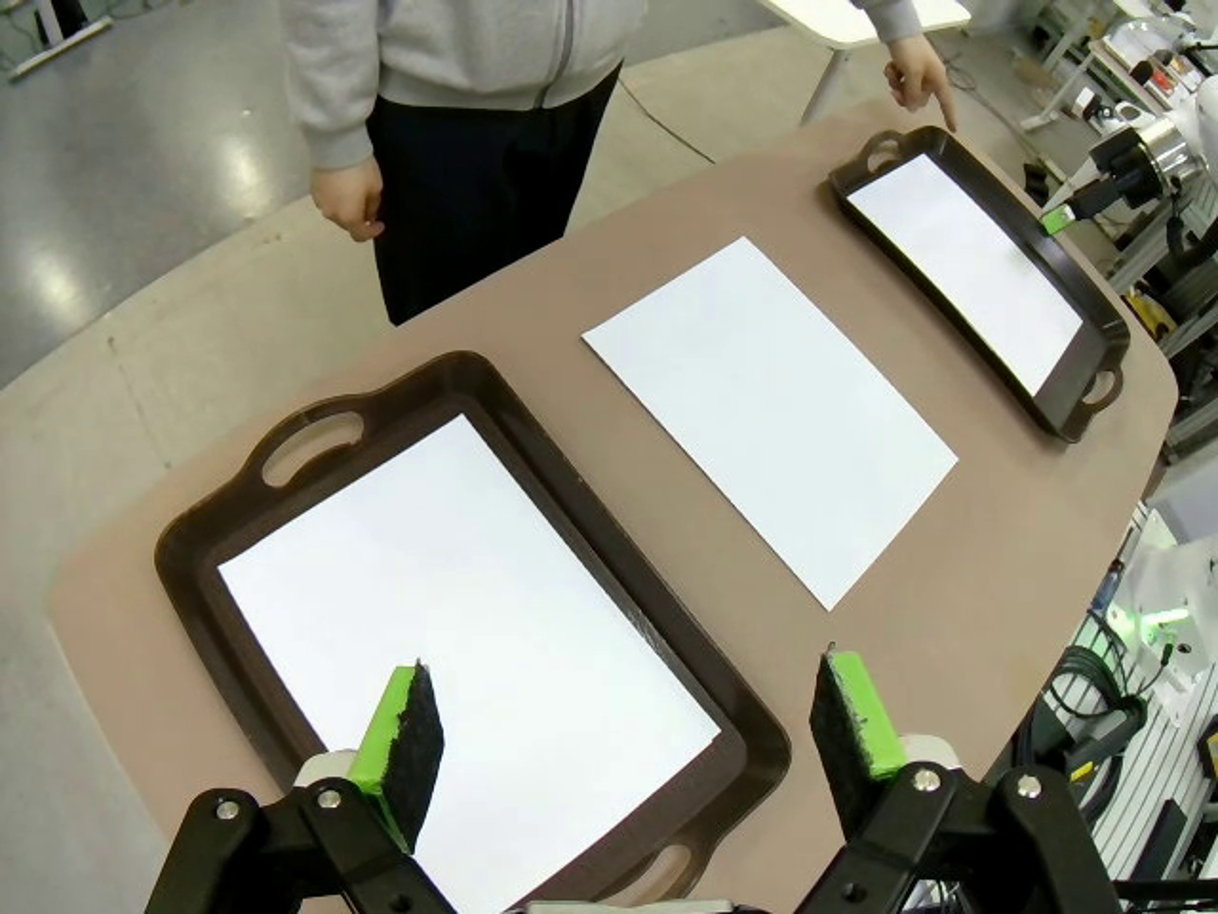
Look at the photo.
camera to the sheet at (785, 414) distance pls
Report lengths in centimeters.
56.6 cm, roughly.

